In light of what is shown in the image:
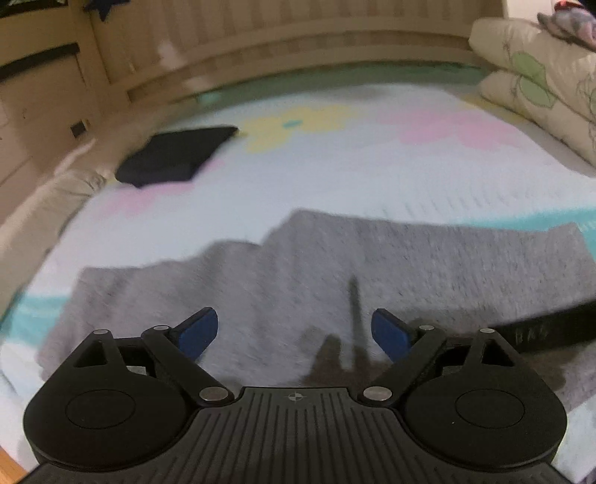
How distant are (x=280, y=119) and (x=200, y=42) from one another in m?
0.734

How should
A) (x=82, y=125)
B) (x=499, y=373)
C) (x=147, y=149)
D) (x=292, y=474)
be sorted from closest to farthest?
(x=292, y=474) < (x=499, y=373) < (x=147, y=149) < (x=82, y=125)

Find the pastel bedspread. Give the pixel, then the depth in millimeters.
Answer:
(373, 168), 398 millimeters

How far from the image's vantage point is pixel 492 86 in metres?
0.542

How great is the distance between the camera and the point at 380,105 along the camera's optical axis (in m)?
0.606

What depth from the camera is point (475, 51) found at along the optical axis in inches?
21.47

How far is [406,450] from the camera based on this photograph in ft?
0.142

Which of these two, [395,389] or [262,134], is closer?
[395,389]

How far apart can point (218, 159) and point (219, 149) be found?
0.168 feet

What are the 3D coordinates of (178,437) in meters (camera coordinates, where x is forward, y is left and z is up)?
(0.046, 0.026, -0.039)

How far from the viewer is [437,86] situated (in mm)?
703

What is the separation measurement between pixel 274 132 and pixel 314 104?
0.197m

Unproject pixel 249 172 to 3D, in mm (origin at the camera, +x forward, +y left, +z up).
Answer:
(455, 90, 135)

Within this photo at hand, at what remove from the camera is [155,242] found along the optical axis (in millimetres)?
367

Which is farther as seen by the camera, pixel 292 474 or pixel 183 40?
pixel 183 40

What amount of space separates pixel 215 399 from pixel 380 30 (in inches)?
49.74

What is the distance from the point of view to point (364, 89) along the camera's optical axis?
731 millimetres

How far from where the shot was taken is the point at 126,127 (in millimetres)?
696
